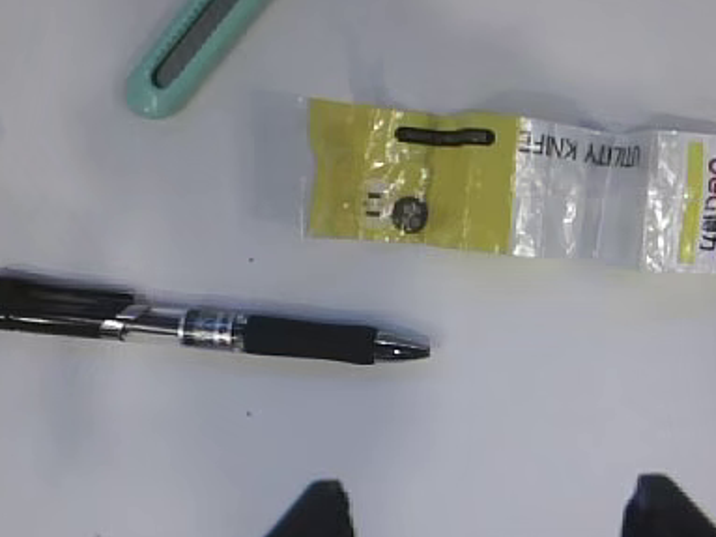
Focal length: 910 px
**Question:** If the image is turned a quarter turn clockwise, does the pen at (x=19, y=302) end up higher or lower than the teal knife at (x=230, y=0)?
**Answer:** higher

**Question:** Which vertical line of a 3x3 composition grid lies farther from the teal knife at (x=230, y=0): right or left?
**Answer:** right

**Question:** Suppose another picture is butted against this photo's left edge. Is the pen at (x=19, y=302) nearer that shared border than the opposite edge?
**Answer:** yes

